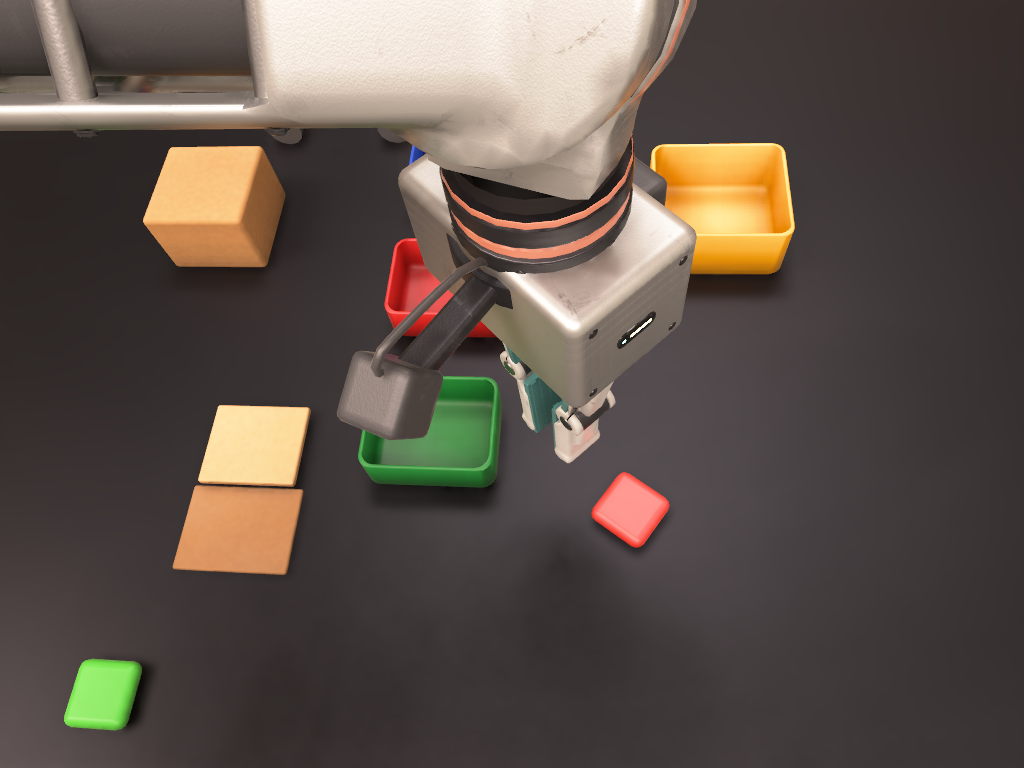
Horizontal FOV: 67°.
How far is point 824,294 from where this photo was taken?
1.891 ft

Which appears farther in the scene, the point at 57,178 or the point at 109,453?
the point at 57,178

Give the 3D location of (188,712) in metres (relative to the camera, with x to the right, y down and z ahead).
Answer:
(-0.200, 0.203, 0.475)

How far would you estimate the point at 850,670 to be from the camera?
45.4cm

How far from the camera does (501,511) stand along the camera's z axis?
51.8cm

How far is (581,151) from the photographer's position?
216mm

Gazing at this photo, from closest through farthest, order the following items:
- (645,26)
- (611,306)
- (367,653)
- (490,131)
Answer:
(645,26), (490,131), (611,306), (367,653)

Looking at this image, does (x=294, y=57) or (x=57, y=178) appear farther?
(x=57, y=178)

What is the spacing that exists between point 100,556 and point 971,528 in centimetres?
57.7

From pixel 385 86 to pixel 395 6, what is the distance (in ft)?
0.055

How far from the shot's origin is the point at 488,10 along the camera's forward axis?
0.554ft

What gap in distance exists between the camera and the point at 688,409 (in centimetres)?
54.2

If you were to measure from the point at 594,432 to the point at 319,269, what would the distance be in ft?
1.056

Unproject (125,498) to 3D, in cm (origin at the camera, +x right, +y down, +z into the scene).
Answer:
(-27.6, 8.2, 54.7)

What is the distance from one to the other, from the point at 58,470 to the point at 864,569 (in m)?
0.562

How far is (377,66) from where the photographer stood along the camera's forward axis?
6.78 inches

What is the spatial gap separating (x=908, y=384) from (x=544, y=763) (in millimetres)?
351

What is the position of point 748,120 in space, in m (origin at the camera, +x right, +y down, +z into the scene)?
(0.205, -0.229, 0.665)

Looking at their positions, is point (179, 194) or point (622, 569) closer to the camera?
point (622, 569)

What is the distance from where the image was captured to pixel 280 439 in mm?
546

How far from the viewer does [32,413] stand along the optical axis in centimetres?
58.7

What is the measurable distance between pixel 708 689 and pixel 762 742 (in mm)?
39

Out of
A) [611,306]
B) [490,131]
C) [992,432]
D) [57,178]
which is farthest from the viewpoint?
[57,178]
